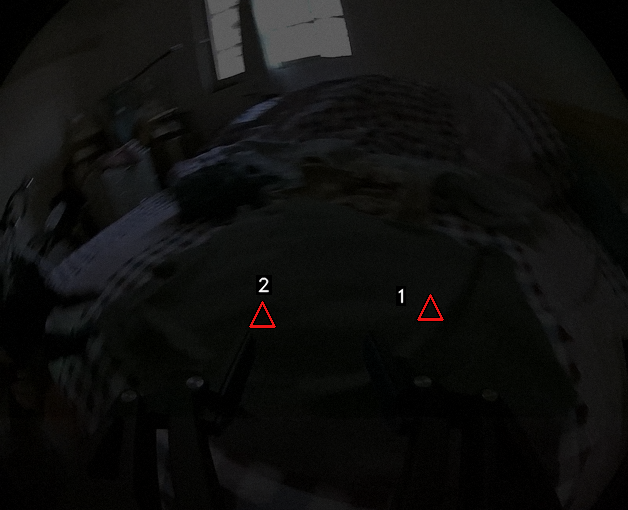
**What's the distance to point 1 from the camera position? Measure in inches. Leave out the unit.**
7.3

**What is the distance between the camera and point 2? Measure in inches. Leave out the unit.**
8.0

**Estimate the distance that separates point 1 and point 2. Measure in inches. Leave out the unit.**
5.6

